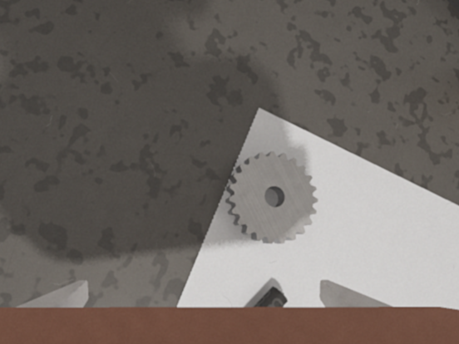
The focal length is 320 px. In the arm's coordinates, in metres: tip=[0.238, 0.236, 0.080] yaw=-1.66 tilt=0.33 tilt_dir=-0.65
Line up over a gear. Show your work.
Gear: at (286, 190)
Spot straight below the gripper: (187, 275)
Gap right in the image ≈ 0.052 m
Gap up in the image ≈ 0.045 m
Image right, in the arm's axes = (cos(yaw), sin(yaw)) = (cos(-1.66), sin(-1.66)) = (-0.089, -0.996)
Image up, in the arm's axes = (-sin(yaw), cos(yaw)) = (0.996, -0.089)
Move = gap right × image right + gap up × image up = 0.052 × (-0.089, -0.996) + 0.045 × (0.996, -0.089) = (0.040, -0.056) m
Goal = tip + move = (0.238, 0.236) + (0.040, -0.056) = (0.278, 0.180) m
Distance to move = √(0.040² + (-0.056)²) = 0.069 m
Lined up to begin with (within 0.02 m)? 0.069 ≥ 0.02, so no
